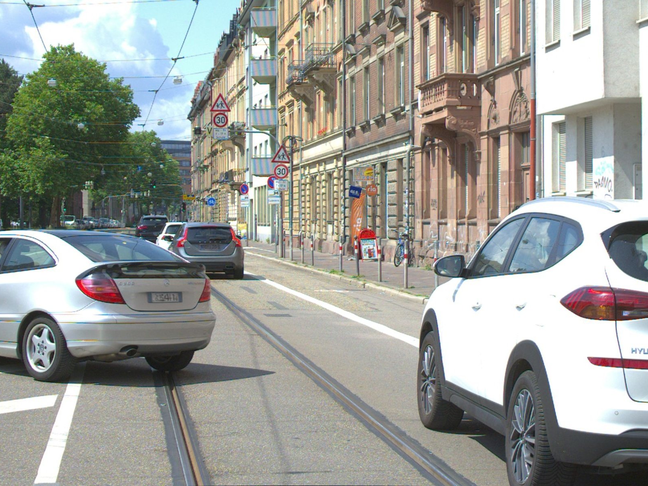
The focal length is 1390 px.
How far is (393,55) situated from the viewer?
4657 cm

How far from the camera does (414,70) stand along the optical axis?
44.0 meters

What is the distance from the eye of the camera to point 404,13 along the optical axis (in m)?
43.6

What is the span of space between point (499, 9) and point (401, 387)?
21760 millimetres

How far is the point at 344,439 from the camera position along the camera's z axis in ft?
31.7

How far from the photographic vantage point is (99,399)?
1159 cm

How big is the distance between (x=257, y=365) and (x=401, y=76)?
104ft

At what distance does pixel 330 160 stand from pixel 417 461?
52770 millimetres

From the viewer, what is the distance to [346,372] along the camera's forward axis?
13840mm

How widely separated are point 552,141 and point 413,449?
20102 mm

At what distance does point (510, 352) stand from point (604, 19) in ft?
54.8

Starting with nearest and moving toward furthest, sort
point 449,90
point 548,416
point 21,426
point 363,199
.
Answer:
point 548,416 < point 21,426 < point 449,90 < point 363,199

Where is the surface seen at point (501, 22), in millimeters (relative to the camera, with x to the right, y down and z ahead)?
(4205, -5198, 33019)

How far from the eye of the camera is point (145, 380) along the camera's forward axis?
13.1 m

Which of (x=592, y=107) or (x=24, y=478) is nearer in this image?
(x=24, y=478)

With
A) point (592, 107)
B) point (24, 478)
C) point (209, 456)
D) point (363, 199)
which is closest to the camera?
point (24, 478)

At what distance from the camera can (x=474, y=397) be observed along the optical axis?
884 centimetres

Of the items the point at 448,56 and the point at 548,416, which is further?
the point at 448,56

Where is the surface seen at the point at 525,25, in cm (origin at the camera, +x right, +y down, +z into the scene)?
(448, -480, 3096)

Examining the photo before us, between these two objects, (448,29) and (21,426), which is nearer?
(21,426)

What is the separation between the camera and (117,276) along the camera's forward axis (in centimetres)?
1222

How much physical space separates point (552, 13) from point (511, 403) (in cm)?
1982

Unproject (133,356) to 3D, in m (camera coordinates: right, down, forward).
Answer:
(-1.69, 1.00, 12.31)
